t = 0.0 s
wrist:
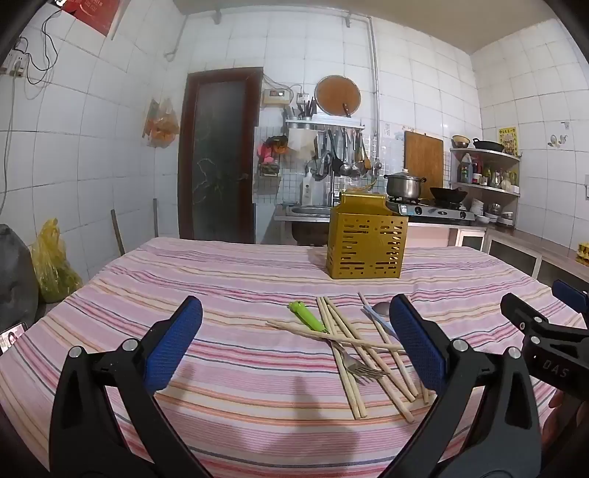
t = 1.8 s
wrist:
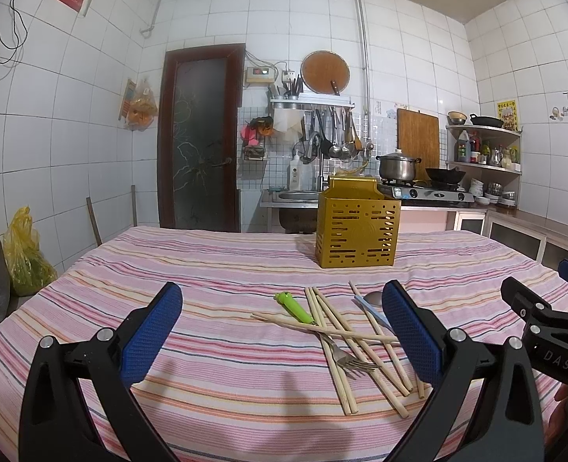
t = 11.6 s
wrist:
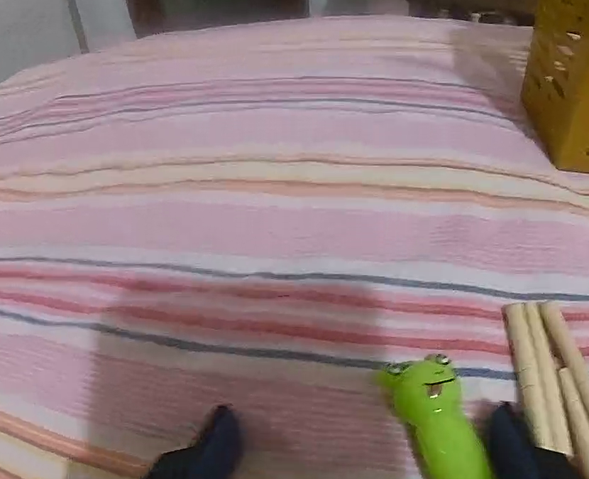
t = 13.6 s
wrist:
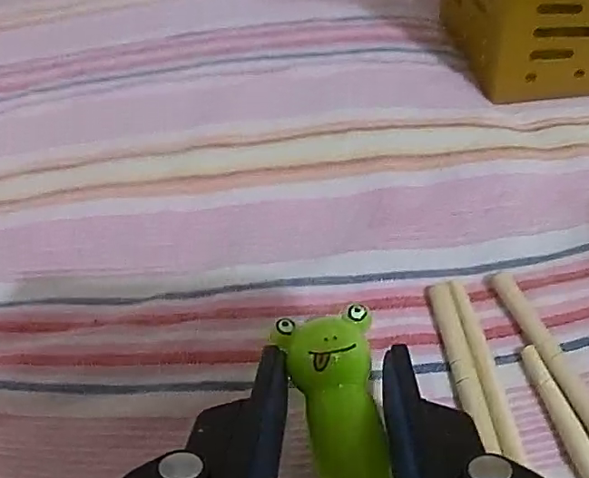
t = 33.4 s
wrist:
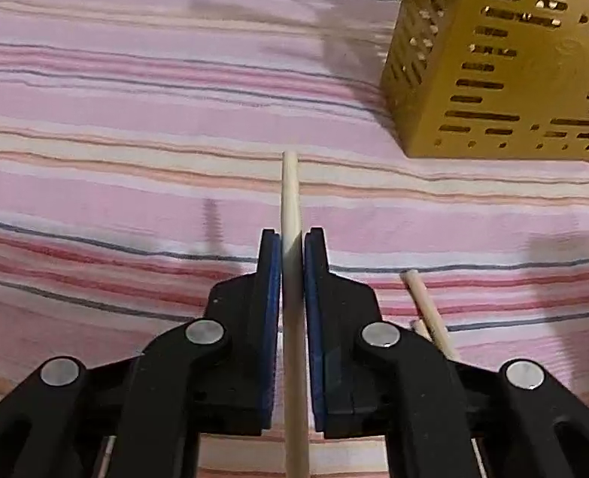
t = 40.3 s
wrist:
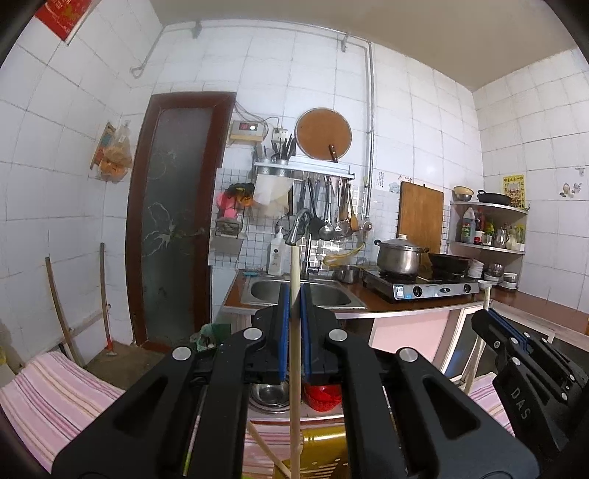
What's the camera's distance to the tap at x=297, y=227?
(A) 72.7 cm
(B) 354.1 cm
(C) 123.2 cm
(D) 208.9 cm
(C) 123.2 cm
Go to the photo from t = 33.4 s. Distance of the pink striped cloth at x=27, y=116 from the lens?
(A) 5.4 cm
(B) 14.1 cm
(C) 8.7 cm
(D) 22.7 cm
(D) 22.7 cm
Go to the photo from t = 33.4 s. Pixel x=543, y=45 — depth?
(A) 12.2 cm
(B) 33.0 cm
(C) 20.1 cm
(C) 20.1 cm
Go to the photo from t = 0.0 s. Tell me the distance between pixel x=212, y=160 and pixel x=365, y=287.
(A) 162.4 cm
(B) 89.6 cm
(A) 162.4 cm
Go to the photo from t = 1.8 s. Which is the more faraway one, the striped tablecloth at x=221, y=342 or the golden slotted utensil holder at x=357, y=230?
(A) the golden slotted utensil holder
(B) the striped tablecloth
(A) the golden slotted utensil holder
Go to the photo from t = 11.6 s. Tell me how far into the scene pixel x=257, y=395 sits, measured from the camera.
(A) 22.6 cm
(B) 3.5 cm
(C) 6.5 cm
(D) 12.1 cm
(D) 12.1 cm
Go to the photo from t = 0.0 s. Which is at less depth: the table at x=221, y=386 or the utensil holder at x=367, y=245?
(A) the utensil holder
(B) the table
(B) the table
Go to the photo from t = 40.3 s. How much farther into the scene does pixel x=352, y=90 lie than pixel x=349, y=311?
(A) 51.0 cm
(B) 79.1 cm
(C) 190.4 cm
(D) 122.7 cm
(A) 51.0 cm
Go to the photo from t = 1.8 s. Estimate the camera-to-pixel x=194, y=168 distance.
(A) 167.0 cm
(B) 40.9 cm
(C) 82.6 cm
(A) 167.0 cm
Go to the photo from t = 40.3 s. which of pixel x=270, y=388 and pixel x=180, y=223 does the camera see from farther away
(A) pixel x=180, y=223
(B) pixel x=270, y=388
(A) pixel x=180, y=223
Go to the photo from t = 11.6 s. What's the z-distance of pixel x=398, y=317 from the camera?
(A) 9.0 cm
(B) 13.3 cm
(B) 13.3 cm
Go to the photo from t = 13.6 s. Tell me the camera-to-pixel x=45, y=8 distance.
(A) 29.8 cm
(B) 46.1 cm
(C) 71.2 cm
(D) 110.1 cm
(A) 29.8 cm
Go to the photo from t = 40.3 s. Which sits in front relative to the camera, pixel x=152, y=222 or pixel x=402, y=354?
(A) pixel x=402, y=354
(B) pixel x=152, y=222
(A) pixel x=402, y=354
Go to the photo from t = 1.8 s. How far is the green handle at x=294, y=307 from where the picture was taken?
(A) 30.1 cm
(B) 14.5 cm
(A) 30.1 cm
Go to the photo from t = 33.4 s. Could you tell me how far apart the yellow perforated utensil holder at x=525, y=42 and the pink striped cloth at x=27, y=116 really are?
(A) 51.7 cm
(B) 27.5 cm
(B) 27.5 cm
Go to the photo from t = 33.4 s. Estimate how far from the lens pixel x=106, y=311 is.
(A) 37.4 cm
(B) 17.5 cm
(B) 17.5 cm
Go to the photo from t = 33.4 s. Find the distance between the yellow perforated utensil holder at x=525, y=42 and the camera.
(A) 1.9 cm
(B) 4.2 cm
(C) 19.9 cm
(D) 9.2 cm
(C) 19.9 cm
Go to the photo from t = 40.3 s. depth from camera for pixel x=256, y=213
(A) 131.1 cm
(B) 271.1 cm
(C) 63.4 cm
(A) 131.1 cm
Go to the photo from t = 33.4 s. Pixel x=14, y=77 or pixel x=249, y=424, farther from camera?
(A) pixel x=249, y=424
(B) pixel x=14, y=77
(B) pixel x=14, y=77
